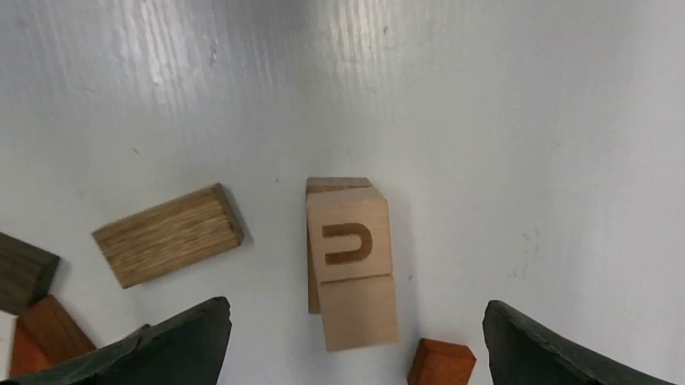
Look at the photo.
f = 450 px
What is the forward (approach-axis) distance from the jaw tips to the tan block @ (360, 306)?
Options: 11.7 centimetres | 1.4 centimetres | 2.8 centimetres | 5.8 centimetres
1.4 centimetres

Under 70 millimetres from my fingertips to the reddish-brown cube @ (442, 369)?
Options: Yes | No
No

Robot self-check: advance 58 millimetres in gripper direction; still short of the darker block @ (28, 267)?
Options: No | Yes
No

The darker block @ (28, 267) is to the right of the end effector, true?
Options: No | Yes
No

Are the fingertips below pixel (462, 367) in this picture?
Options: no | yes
no

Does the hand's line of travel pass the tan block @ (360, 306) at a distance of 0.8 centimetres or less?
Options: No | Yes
No

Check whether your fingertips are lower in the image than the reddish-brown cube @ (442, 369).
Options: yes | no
no

